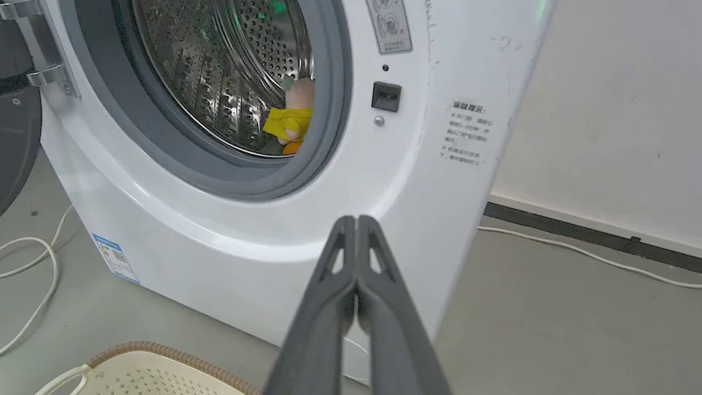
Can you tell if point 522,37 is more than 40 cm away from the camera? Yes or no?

no

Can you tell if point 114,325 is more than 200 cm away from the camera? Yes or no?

no

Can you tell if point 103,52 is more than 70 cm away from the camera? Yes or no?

no

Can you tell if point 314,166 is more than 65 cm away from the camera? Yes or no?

no

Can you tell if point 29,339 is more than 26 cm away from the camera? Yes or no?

yes

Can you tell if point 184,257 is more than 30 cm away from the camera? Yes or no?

yes

